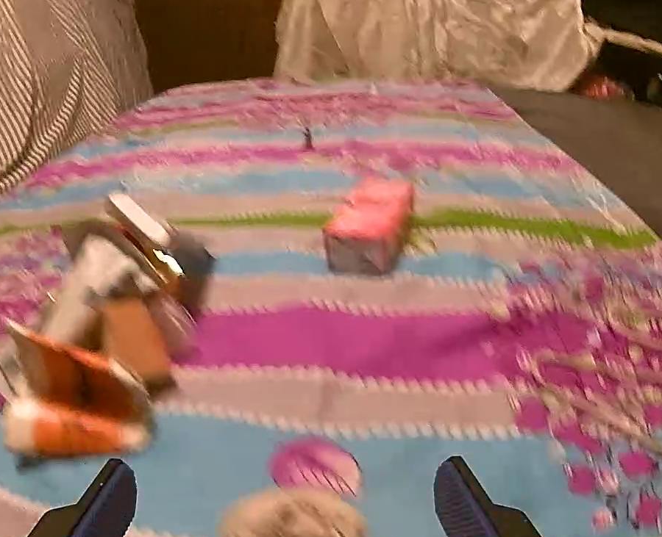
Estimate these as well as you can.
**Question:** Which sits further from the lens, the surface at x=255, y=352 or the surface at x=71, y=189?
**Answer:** The surface at x=71, y=189

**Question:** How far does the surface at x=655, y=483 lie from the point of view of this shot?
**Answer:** ~19.3 cm

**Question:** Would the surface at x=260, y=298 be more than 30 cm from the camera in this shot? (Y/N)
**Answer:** Y

